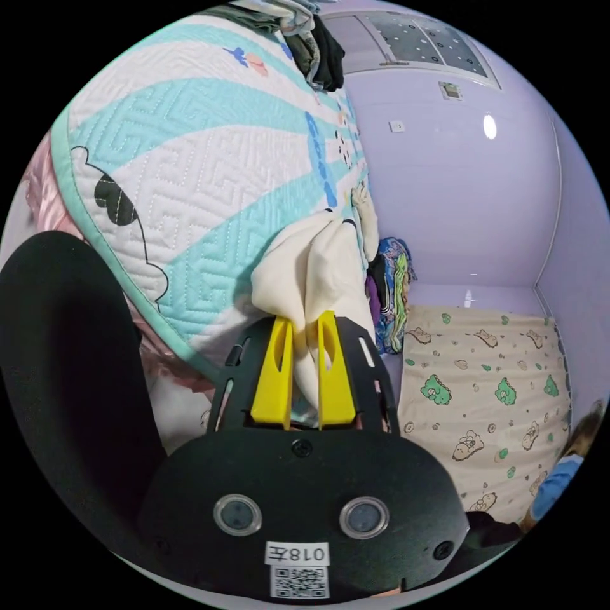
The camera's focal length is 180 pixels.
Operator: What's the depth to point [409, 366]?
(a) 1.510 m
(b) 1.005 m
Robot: a
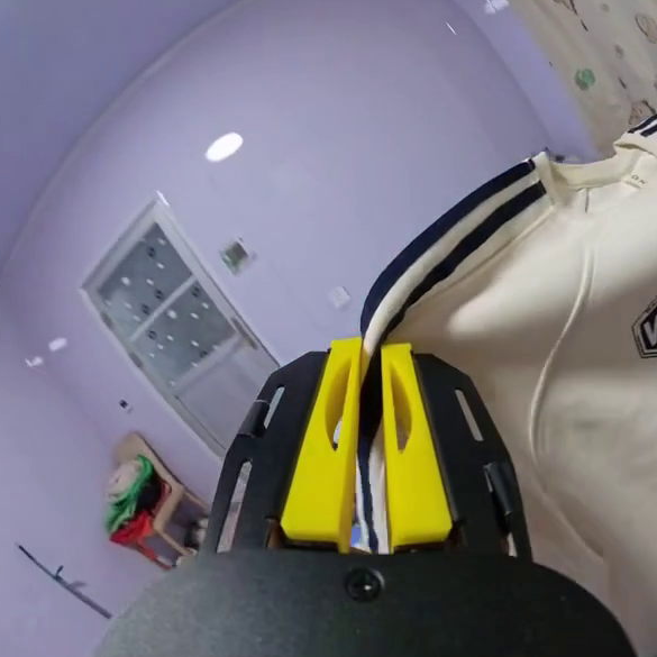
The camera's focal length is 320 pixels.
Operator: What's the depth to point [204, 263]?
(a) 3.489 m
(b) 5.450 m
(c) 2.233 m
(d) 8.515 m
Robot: c
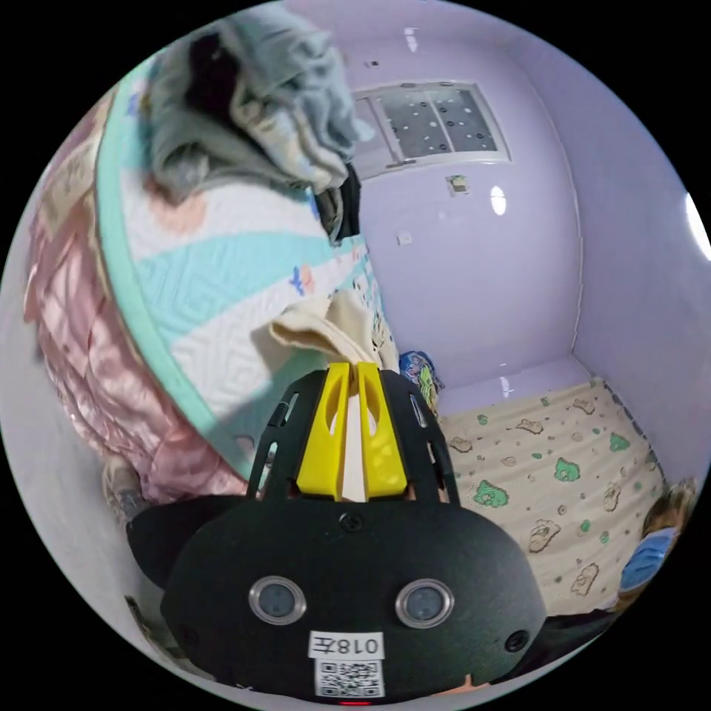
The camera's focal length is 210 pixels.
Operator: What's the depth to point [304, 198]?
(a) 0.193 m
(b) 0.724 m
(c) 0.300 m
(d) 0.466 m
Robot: d
